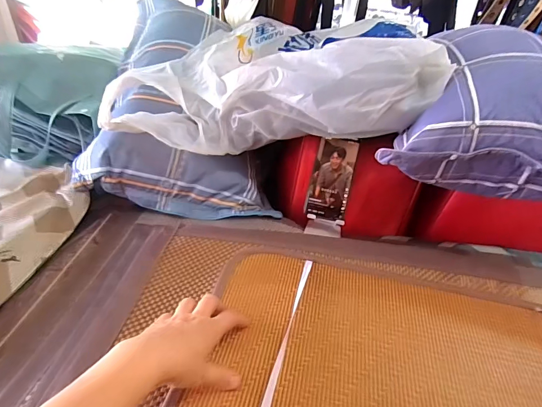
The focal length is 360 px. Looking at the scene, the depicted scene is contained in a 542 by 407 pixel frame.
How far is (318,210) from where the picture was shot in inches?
25.81

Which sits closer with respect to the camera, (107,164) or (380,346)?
(380,346)

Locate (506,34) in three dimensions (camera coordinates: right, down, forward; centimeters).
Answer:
(39.2, -28.0, 59.7)

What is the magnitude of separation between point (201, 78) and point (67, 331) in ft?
1.469

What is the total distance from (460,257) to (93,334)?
1.940ft

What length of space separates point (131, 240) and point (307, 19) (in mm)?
853

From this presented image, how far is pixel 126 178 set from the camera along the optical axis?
63.3 cm

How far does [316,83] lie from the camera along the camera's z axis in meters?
0.532

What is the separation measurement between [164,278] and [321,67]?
0.386 m

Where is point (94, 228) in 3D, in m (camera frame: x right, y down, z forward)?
(-0.306, 0.043, 0.625)

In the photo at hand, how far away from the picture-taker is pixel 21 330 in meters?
0.455

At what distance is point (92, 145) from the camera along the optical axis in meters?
0.632

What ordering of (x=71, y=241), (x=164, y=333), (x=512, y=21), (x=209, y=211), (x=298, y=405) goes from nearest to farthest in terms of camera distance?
(x=164, y=333) → (x=298, y=405) → (x=71, y=241) → (x=209, y=211) → (x=512, y=21)

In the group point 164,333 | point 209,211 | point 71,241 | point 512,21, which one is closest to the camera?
point 164,333

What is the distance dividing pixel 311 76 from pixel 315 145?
0.154 m

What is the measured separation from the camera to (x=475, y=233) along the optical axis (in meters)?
0.761

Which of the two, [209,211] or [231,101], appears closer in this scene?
[231,101]

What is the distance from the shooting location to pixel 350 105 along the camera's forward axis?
0.533m

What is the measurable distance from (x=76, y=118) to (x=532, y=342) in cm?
84.5

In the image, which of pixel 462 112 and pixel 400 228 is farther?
pixel 400 228

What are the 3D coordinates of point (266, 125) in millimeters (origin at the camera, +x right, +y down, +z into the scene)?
(-8, -131, 607)

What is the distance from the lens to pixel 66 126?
0.718 metres

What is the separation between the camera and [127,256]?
0.562 m
